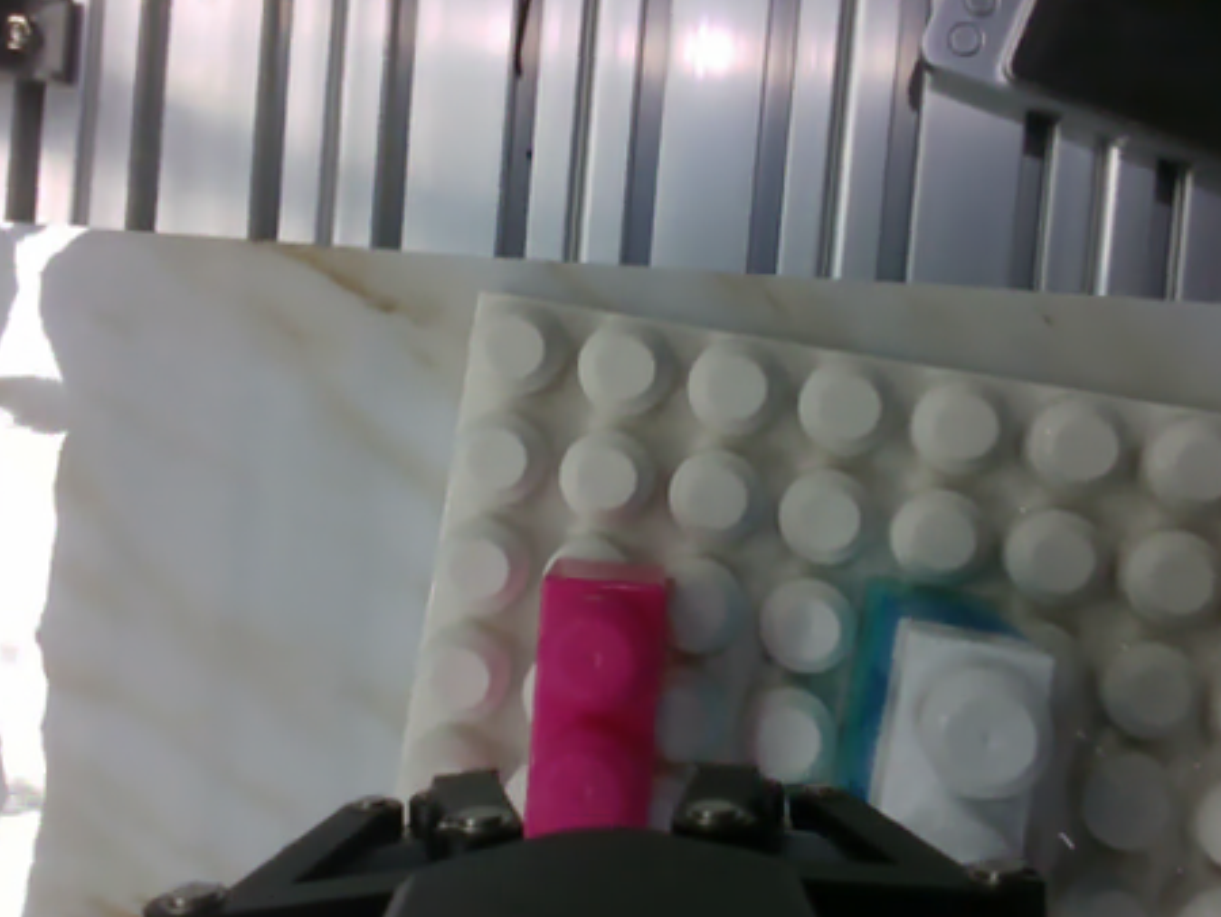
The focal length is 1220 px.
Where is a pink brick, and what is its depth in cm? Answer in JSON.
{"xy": [601, 606], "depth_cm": 29.3}
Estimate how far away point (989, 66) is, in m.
0.365
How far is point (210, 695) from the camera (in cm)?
39.5
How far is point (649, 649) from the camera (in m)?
0.295
